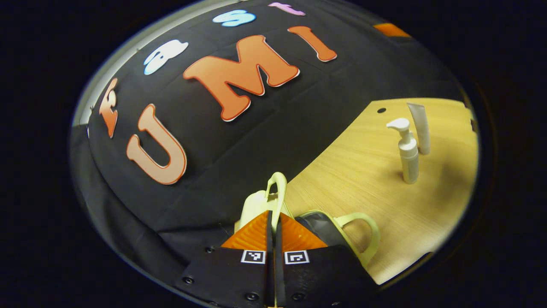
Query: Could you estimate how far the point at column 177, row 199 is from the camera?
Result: Looks like 512 mm.
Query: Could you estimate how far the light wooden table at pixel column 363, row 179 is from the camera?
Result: Looks like 363 mm.
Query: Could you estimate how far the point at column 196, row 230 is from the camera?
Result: Looks like 575 mm.
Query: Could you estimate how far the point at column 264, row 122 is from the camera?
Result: Looks like 524 mm.
